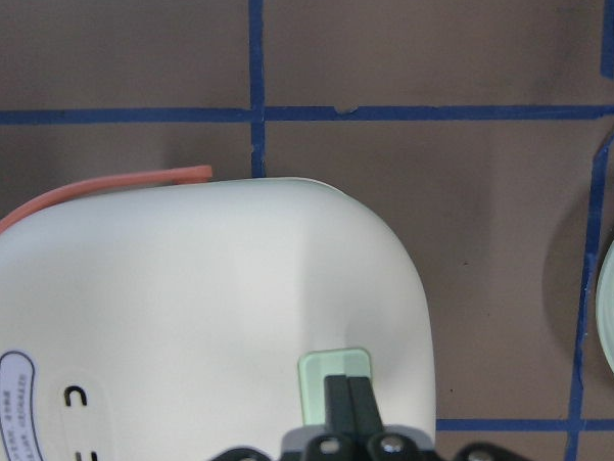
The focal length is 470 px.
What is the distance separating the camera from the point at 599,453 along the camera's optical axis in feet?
1.210

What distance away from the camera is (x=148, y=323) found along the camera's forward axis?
0.168 metres

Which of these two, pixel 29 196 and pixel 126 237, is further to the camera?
pixel 29 196

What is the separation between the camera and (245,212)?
0.172 metres

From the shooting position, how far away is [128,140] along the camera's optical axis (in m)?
0.340

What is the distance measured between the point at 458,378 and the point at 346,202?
0.793 feet

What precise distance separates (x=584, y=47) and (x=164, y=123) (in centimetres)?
29.8

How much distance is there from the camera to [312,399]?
16.7 cm

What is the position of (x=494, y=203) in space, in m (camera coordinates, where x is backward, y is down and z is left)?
(-0.341, -0.019, -0.137)

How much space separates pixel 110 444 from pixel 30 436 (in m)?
0.030

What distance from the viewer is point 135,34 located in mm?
328

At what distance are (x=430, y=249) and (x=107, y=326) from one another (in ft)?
0.793

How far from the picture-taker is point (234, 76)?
0.331m

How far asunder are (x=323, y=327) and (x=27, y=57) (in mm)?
304

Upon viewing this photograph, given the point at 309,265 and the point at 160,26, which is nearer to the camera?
the point at 309,265

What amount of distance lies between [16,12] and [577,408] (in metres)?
0.505

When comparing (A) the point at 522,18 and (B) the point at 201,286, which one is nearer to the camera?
(B) the point at 201,286

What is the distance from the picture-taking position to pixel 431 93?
330 millimetres

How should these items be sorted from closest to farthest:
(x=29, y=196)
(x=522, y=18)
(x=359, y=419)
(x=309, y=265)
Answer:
1. (x=359, y=419)
2. (x=309, y=265)
3. (x=522, y=18)
4. (x=29, y=196)

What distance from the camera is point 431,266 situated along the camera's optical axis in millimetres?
349

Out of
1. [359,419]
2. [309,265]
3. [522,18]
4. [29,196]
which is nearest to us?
[359,419]

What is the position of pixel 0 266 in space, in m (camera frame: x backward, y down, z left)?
(-0.172, 0.013, 0.111)

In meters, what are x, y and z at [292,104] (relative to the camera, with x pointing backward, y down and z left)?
(-0.334, -0.089, 0.010)
